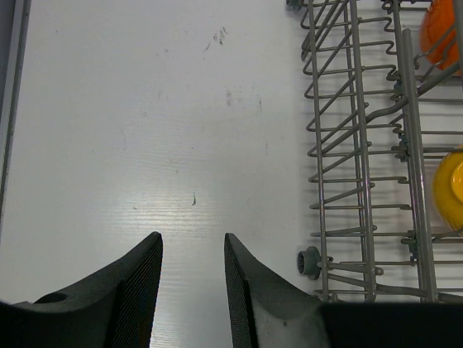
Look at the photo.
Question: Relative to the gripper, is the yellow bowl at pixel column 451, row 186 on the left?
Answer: nope

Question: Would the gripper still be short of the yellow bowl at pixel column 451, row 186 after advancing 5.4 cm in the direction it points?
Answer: yep

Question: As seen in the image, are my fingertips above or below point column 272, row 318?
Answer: above

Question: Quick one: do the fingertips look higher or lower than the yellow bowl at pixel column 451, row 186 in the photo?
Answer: lower

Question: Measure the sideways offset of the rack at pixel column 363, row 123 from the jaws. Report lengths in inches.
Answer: 4.6 right

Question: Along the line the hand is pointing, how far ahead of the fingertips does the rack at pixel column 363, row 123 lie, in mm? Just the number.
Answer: 109

